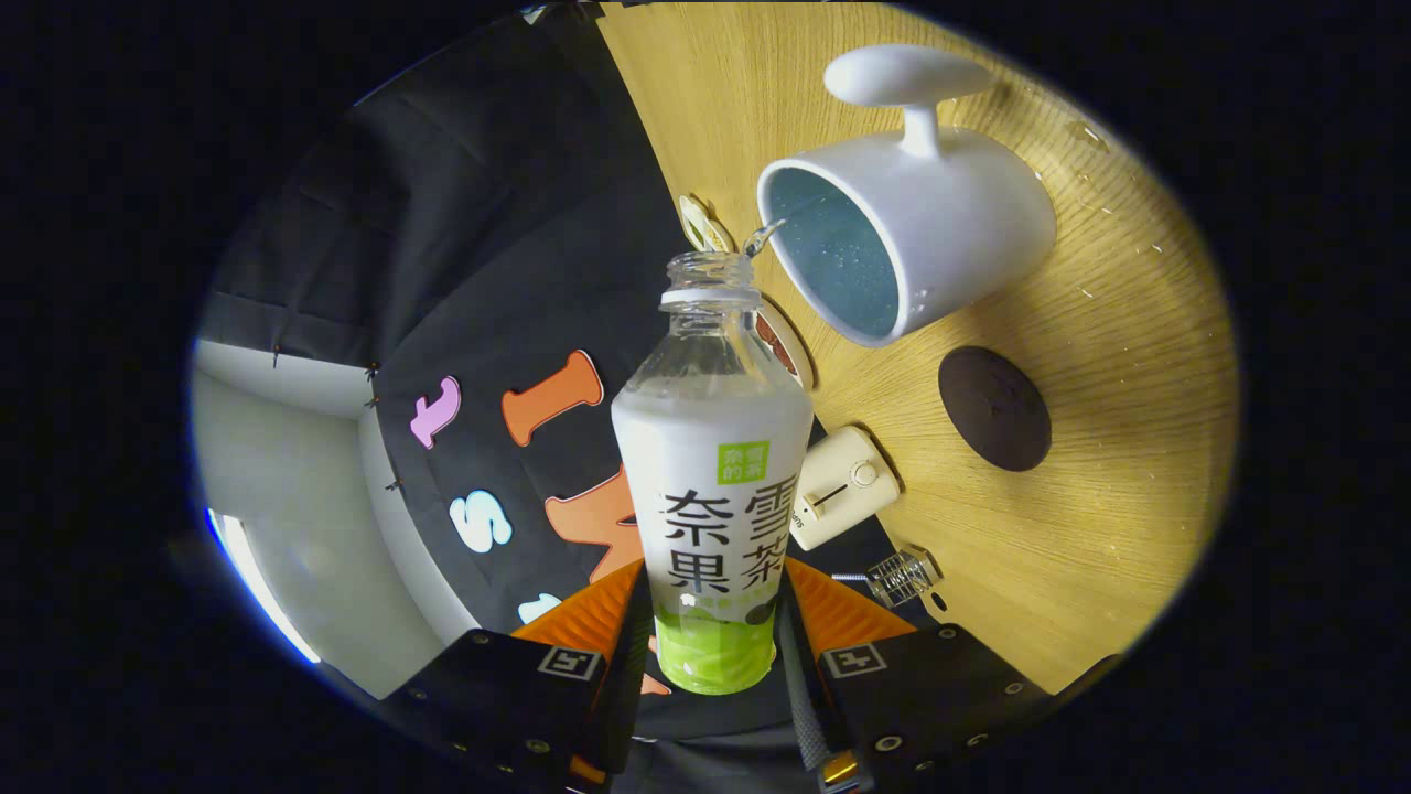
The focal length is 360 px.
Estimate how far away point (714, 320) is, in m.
0.095
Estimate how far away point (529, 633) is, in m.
0.076
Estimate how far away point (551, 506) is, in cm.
69.8
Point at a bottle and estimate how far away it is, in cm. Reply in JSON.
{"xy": [712, 409], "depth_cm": 8.2}
